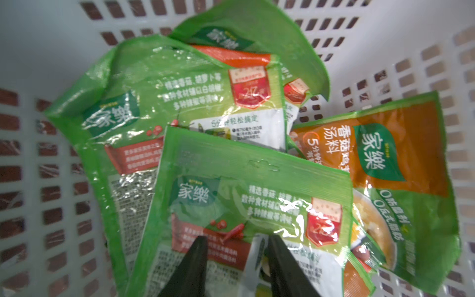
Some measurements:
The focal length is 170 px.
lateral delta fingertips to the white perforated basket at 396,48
Right 109 mm.
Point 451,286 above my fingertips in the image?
No.
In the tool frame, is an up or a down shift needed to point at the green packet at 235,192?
Up.
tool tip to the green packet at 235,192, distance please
27 mm.
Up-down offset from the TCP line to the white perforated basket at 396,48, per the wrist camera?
Up 94 mm.
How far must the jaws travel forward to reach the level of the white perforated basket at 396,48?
68 mm.
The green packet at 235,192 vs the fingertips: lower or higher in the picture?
Higher.
